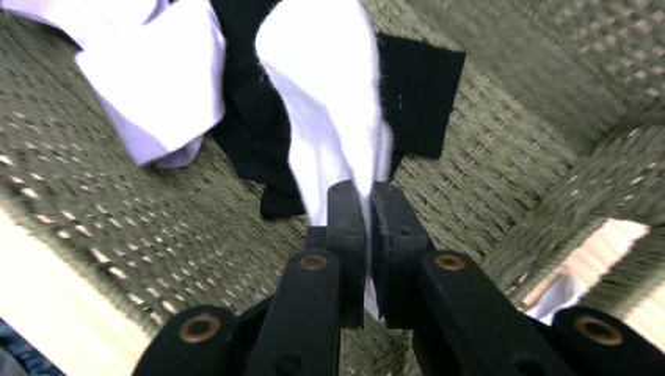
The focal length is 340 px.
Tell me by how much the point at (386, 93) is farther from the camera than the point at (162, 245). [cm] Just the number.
4.1
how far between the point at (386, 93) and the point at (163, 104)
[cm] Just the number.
14.3
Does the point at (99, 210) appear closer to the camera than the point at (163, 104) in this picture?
yes
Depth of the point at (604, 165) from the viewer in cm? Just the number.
19.8
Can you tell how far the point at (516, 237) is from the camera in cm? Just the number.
21.9
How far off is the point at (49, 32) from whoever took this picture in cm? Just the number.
25.0
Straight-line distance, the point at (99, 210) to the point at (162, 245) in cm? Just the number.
3.4
